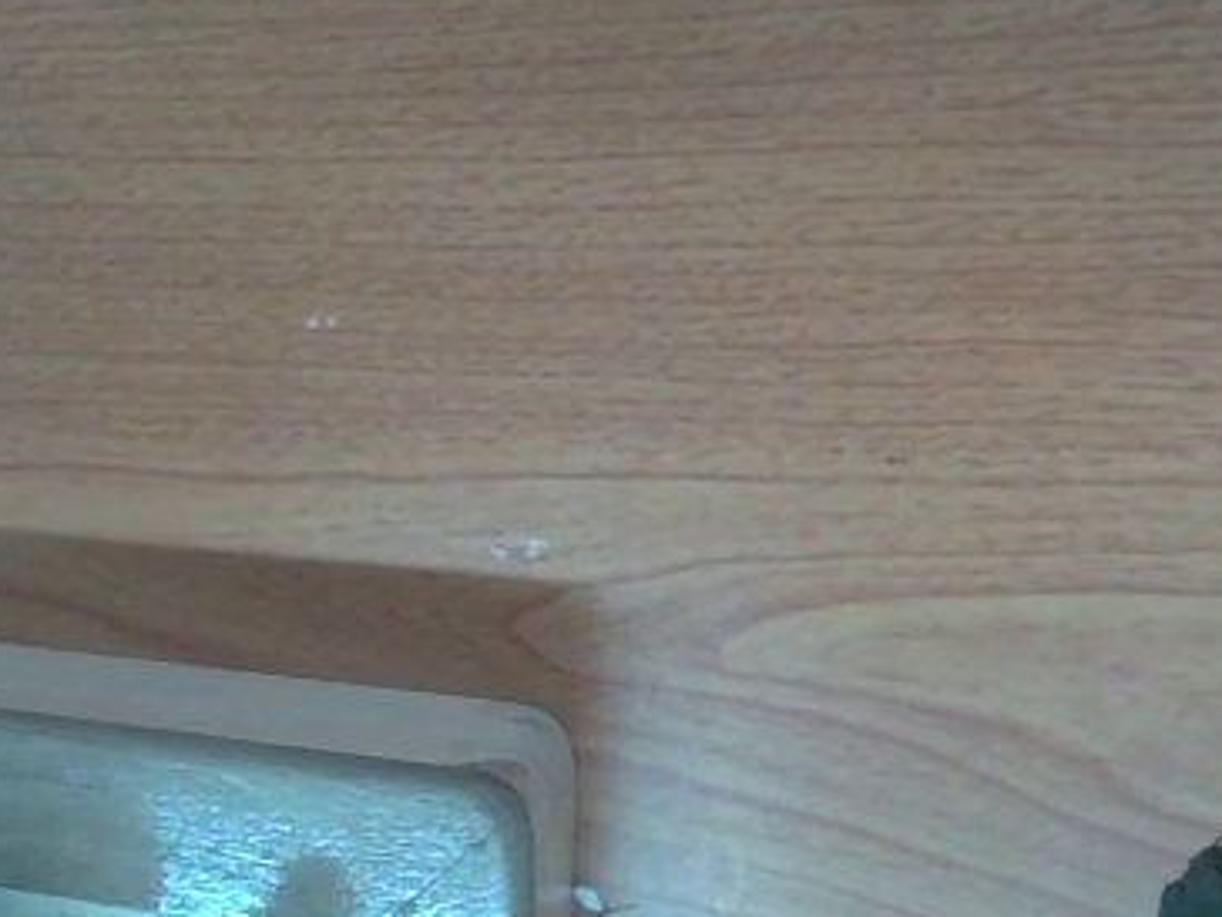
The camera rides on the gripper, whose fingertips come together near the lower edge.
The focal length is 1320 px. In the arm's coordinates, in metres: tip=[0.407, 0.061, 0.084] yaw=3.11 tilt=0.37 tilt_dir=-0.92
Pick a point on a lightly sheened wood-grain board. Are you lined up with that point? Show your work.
Lightly sheened wood-grain board: pixel (820, 213)
Where the gripper would land: (674, 622)
Offset right in the image ≈ 0.015 m
Offset up in the image ≈ 0.051 m
Image right, in the arm's axes = (cos(yaw), sin(yaw)) = (cos(3.11), sin(3.11)) = (-1.000, 0.032)
Image up, in the arm's axes = (-sin(yaw), cos(yaw)) = (-0.032, -1.000)
Move = offset right * image right + offset up * image up = 0.015 * (-1.000, 0.032) + 0.051 * (-0.032, -1.000) = (-0.017, -0.051) m
Goal = tip + move = (0.407, 0.061) + (-0.017, -0.051) = (0.390, 0.010) m
Distance to move = sqrt((-0.017)^2 + (-0.051)^2) = 0.054 m
Lined up (within 0.02 m)? 0.054 >= 0.02, so no
